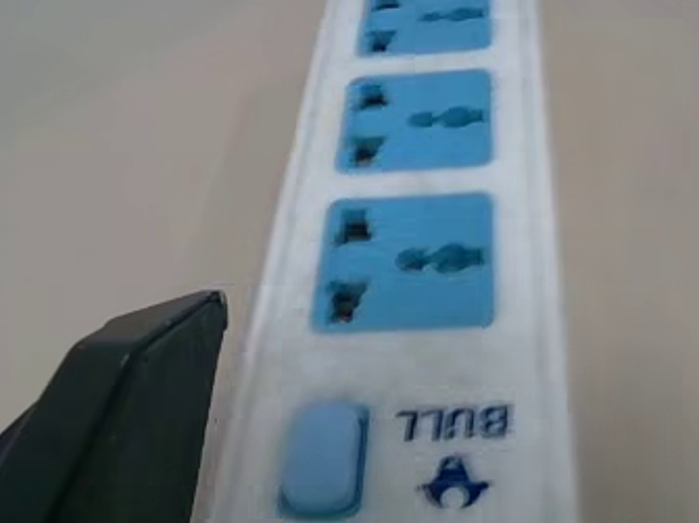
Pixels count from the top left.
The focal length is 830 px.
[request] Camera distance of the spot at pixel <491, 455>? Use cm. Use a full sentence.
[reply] The camera sees the spot at pixel <491, 455> at a depth of 11.2 centimetres.
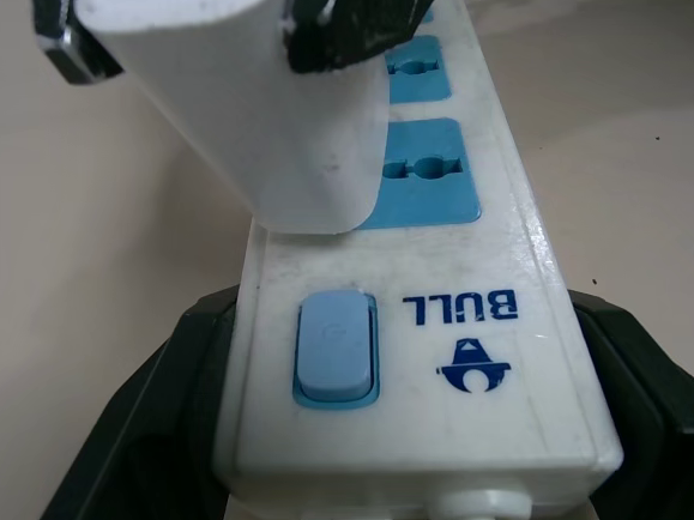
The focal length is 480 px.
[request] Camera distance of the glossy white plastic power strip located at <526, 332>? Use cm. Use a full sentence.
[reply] The camera sees the glossy white plastic power strip located at <526, 332> at a depth of 6.7 centimetres.
